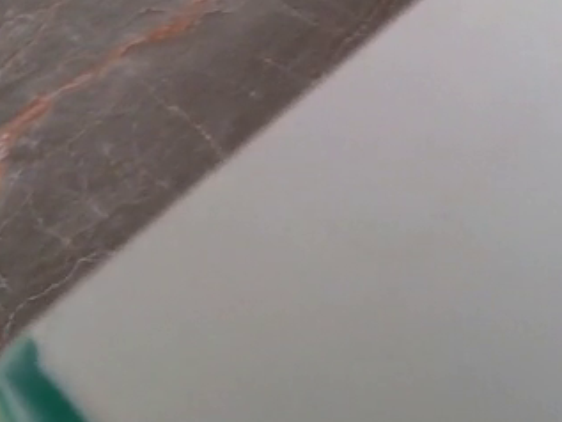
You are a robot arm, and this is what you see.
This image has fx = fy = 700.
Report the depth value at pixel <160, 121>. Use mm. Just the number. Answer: 179
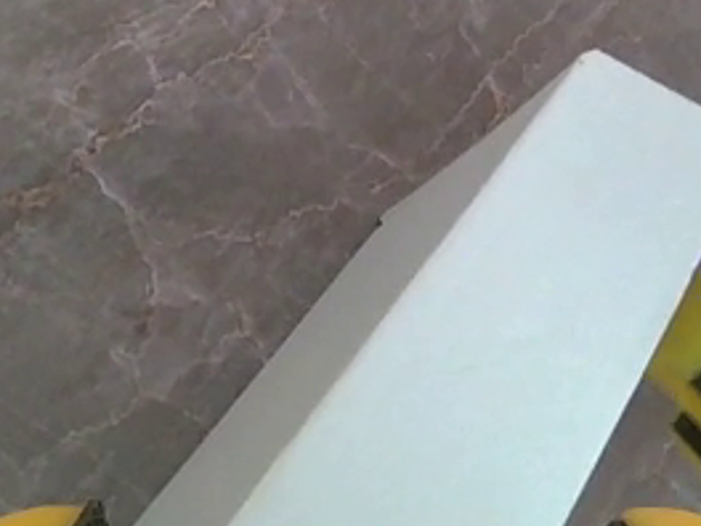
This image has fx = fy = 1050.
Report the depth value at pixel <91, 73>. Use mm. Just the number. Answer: 278
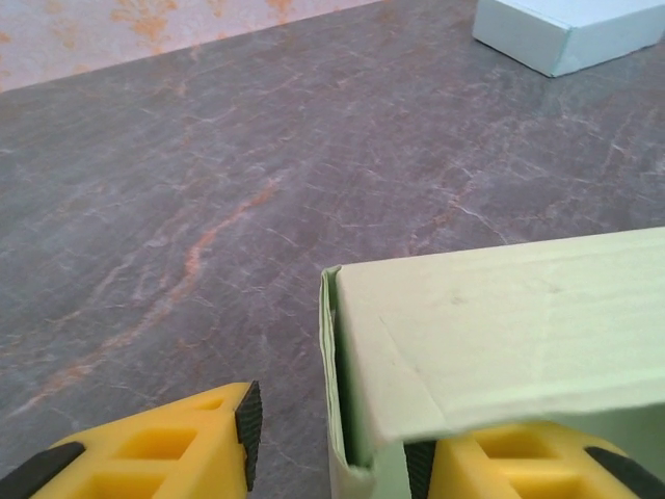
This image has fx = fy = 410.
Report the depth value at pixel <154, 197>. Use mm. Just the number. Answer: 258
